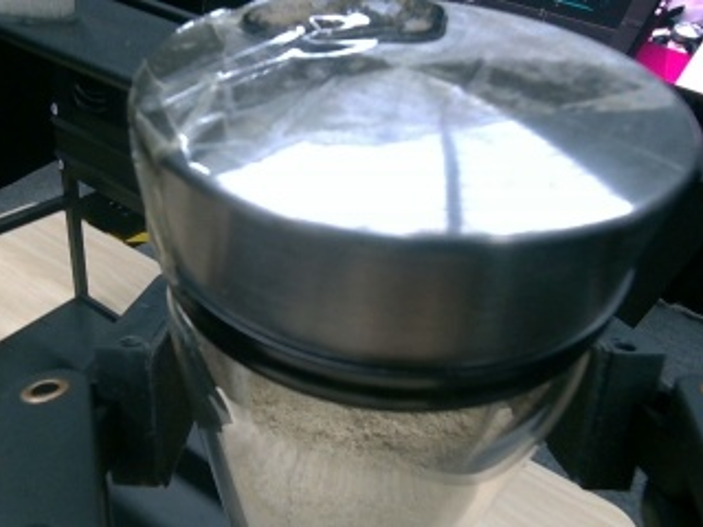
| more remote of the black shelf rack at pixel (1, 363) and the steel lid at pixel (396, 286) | the black shelf rack |
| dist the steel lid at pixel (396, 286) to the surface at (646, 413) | 5.2 centimetres |
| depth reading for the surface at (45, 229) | 55.1 centimetres |
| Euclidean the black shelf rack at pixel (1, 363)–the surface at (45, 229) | 22.6 centimetres |
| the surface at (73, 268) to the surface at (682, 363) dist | 195.0 centimetres |
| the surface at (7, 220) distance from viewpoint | 35.4 centimetres |
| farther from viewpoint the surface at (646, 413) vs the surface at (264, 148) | the surface at (646, 413) |
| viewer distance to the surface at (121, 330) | 7.1 centimetres |
